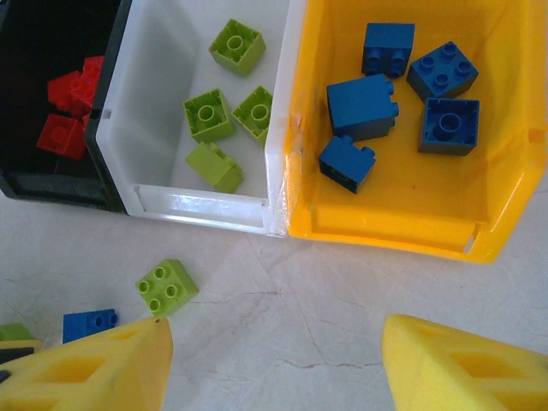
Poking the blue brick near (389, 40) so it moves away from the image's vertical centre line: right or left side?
Left

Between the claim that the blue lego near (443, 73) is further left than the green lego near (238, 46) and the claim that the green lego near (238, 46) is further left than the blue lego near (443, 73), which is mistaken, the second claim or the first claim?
The first claim

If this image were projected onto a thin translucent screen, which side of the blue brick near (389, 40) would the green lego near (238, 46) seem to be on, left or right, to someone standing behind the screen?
Right

